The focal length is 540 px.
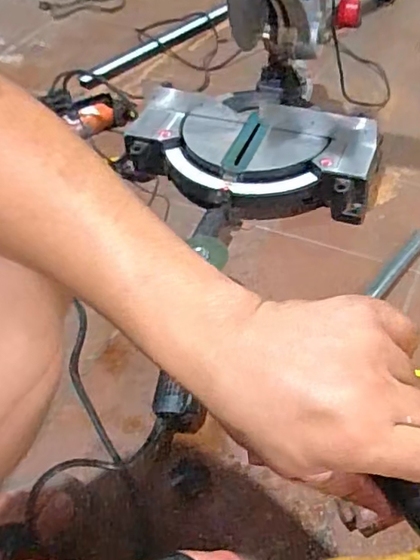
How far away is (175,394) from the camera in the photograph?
69.3 centimetres

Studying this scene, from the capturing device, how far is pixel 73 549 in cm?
61.3

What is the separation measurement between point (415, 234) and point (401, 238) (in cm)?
2.7

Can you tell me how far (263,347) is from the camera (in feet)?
0.883

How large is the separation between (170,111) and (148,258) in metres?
0.896

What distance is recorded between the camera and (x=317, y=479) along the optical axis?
26.6 cm

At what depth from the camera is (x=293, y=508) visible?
2.079 feet

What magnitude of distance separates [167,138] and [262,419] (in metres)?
0.890

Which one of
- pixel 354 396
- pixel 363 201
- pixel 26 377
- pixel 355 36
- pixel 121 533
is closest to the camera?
pixel 354 396

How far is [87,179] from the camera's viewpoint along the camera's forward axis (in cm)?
30.1

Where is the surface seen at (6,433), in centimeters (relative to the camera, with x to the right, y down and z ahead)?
(-14.3, 11.2, 40.3)

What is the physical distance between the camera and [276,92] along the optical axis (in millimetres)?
1133

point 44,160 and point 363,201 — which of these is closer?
point 44,160

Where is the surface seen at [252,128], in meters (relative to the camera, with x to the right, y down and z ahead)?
(0.088, -0.285, 1.056)

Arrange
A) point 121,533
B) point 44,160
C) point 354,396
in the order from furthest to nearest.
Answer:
point 121,533 > point 44,160 > point 354,396

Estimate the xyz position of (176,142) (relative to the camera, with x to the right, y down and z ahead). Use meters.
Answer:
(-0.055, -0.256, 1.068)

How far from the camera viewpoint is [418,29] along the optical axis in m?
1.482

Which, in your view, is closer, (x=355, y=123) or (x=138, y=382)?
(x=138, y=382)

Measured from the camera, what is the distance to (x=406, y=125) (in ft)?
3.924

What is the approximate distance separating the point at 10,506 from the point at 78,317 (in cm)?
29.1

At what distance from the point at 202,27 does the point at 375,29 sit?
1.570 feet

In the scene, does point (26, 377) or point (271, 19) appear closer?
point (26, 377)

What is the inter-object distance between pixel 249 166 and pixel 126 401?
0.469 meters
